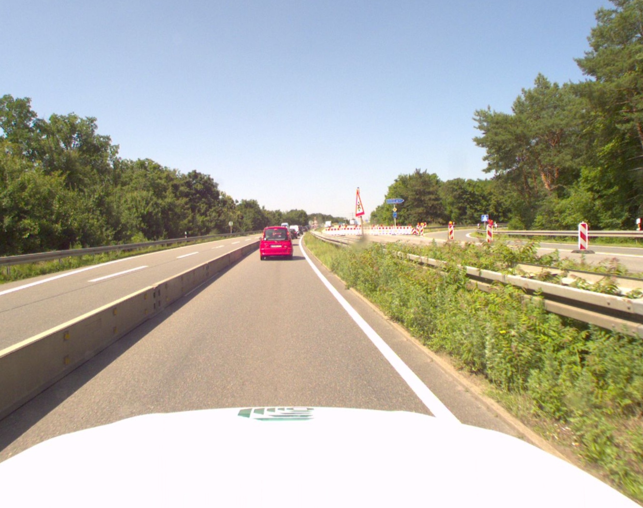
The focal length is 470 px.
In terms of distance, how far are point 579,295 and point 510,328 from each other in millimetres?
684

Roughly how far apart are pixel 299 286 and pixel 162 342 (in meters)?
6.52

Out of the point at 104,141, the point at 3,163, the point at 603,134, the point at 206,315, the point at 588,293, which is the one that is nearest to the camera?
the point at 588,293

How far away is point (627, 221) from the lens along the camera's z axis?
3492cm

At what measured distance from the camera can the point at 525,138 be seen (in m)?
45.9

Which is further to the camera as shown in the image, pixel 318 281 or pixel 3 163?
pixel 3 163

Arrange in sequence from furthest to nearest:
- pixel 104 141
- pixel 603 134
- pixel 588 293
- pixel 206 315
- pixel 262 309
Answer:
pixel 104 141 > pixel 603 134 > pixel 262 309 > pixel 206 315 > pixel 588 293

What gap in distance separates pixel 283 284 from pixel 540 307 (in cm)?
833

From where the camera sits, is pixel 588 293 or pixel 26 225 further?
pixel 26 225

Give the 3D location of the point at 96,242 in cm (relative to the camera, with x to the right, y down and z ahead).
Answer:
(-1382, -68, 2706)

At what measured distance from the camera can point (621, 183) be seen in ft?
116

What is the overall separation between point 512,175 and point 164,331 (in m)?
55.9

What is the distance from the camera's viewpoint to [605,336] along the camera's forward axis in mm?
4404

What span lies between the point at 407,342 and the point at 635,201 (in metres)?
35.1

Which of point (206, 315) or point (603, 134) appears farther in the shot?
point (603, 134)

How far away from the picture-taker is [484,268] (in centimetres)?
751

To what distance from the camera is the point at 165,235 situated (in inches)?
1843

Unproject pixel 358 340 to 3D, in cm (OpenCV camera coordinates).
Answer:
(45, 114, 647)

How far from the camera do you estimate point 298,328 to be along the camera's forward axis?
7094 millimetres

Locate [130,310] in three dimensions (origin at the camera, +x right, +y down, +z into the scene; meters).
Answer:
(-2.96, 0.85, 6.94)

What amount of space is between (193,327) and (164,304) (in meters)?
2.15

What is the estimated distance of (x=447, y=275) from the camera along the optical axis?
7.36 metres

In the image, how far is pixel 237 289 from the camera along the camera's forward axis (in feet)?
38.6
